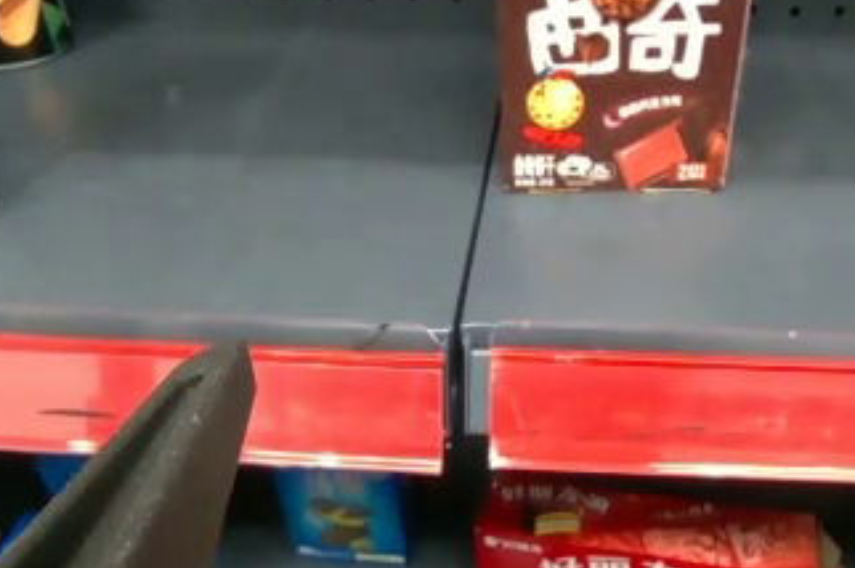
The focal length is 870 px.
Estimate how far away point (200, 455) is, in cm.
10.0
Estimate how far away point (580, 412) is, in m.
0.27
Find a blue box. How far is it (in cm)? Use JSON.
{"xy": [341, 505], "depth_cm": 65.9}
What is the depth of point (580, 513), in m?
0.59
